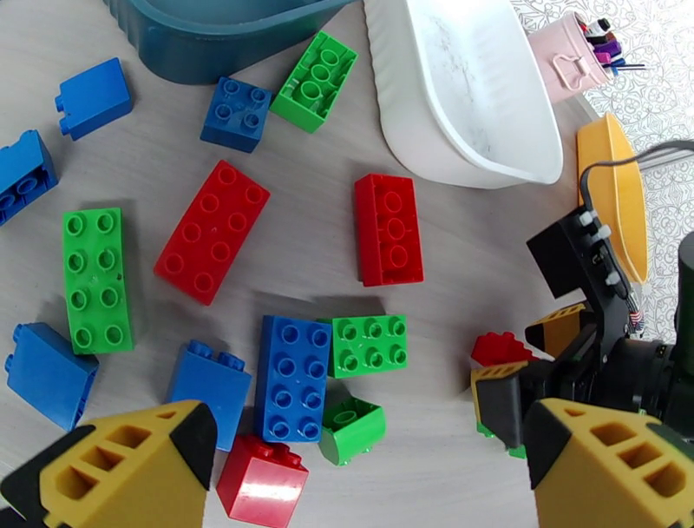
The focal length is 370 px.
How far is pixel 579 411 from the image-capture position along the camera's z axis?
7.6 cm

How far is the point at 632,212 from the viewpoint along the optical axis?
0.450 meters

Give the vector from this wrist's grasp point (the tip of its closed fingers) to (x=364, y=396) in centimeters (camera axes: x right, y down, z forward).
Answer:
(0.2, 3.7, 12.3)

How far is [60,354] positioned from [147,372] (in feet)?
0.167

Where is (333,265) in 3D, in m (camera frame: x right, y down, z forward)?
(-0.014, 0.005, 0.216)

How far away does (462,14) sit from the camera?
12.34 inches

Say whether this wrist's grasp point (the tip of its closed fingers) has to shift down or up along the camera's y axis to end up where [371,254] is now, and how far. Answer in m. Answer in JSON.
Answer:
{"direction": "up", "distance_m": 0.050}

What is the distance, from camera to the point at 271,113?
20.7 cm

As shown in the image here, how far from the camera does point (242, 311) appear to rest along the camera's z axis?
18.2 centimetres

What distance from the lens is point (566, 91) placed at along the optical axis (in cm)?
32.2

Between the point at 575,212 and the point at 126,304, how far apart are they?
0.250 meters

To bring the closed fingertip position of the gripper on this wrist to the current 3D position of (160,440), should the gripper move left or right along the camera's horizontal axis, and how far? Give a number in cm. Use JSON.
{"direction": "left", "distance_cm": 4.7}

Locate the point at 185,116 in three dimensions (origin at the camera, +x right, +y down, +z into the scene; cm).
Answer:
(-9.6, -7.9, 17.6)

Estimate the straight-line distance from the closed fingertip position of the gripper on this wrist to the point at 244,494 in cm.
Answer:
9.4

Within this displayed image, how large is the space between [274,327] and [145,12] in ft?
0.527

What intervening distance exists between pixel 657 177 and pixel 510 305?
2.287 feet

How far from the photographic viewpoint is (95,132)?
0.146 m

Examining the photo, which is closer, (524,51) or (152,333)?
(152,333)

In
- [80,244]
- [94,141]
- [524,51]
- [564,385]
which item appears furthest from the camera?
[524,51]

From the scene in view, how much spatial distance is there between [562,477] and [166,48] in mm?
219

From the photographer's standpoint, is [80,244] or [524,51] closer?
[80,244]

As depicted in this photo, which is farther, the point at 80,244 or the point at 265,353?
the point at 265,353

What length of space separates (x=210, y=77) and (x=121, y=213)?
0.302ft

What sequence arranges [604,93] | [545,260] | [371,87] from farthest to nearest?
[604,93], [371,87], [545,260]

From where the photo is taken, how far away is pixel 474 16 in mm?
306

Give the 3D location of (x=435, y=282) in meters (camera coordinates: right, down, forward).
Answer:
(0.056, 0.018, 0.257)

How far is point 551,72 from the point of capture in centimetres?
31.2
